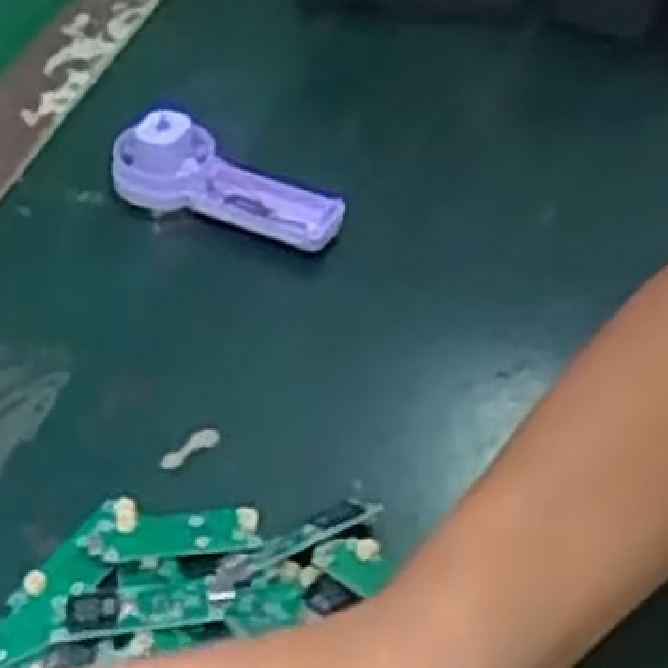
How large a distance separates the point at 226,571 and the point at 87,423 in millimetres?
86

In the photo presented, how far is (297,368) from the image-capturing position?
0.464 metres

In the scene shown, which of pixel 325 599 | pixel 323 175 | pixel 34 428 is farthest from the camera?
pixel 323 175

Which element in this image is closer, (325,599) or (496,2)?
(325,599)

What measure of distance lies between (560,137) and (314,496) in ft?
0.739

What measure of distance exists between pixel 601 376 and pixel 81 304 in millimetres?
209

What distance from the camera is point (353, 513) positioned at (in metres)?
0.410

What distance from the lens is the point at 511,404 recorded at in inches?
18.14

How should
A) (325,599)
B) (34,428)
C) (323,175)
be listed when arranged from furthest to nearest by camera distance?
(323,175) → (34,428) → (325,599)

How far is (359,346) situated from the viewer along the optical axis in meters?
0.480

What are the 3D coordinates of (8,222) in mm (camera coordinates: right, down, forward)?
(-127, -44, 514)

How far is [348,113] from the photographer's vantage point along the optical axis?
0.589m

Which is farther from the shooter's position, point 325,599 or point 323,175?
point 323,175

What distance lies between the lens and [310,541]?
399mm

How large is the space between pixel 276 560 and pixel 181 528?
0.106 feet

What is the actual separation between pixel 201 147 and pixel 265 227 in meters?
0.042

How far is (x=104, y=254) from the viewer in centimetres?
51.0

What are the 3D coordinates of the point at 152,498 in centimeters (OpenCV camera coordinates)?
(-5.7, 5.2, 41.9)

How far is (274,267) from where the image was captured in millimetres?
499

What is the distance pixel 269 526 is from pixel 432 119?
238 millimetres

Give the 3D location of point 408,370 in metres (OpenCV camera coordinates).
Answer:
(0.025, 0.013, 0.470)

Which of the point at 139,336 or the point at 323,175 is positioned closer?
the point at 139,336

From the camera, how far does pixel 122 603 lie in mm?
368
